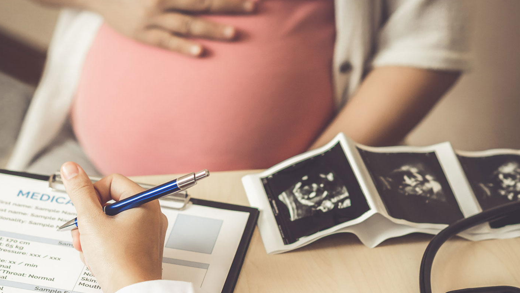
Q1. What's your best estimate of how long the blue pen at (147,196) is?
A: 2.2 inches
B: 4.7 inches
C: 10.4 inches
D: 22.7 inches
A1. B

Q2. Compare the depth of the blue pen at (147,196) and the black and white sonogram at (315,194); which is closer to the camera?
A: the black and white sonogram
B: the blue pen
A2. B

Q3. Teleop here, how wide is the black and white sonogram at (315,194) so I can set the jaws?
A: 1.2 inches
B: 3.1 inches
C: 1.9 inches
D: 0.8 inches
A3. B

